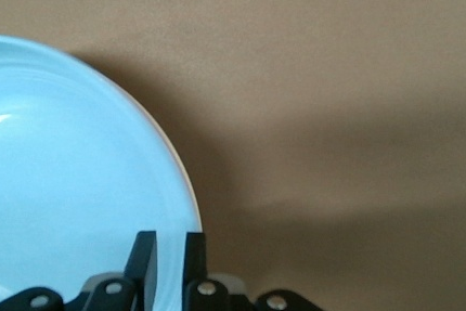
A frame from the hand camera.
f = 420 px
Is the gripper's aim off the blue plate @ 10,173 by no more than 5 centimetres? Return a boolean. false
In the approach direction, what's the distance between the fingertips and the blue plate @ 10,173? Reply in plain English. Looking down the gripper's axis, the fingertips are behind the blue plate @ 10,173 by 2.5 inches.
